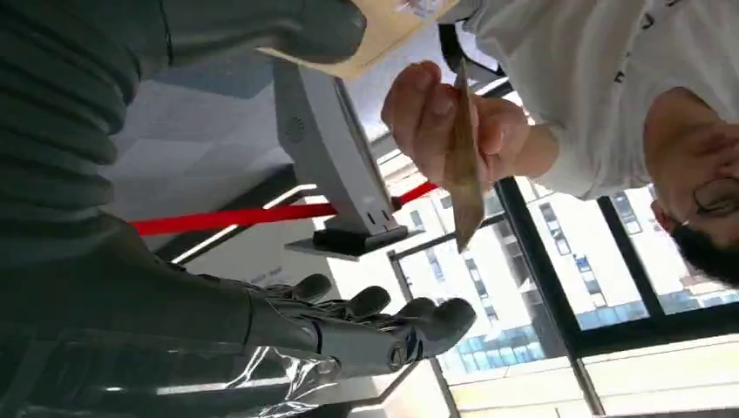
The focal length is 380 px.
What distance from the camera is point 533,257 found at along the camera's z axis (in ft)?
10.601

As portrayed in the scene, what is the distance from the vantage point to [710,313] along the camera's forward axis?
100.75 inches

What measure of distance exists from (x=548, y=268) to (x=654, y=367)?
1.062 metres

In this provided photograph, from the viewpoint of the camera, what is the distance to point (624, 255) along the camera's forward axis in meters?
2.915

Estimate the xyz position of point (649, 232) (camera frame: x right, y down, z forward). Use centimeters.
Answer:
(210.9, 16.0, 281.8)

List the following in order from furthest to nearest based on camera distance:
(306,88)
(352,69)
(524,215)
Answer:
(524,215), (306,88), (352,69)

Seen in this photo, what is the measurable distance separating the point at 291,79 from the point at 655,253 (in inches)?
114.90

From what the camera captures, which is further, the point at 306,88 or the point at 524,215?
the point at 524,215

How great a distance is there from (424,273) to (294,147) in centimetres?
290.6

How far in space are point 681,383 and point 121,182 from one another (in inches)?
167.76

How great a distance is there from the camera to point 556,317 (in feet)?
10.263

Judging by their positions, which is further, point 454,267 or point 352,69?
point 454,267

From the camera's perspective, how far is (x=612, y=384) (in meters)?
3.057

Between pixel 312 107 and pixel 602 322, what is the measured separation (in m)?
2.926

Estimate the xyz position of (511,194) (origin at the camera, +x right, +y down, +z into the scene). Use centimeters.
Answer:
(124.7, -15.3, 333.6)

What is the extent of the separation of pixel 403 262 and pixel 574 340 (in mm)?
1780

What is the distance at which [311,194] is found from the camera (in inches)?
139.75

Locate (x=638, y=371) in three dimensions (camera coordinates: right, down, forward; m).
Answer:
(2.133, 1.273, 2.969)

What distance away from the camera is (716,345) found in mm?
2719

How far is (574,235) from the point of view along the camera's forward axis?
312.8 centimetres

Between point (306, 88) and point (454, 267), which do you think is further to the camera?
point (454, 267)

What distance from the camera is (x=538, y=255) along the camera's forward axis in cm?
322.1

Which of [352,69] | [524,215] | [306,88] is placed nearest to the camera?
[352,69]
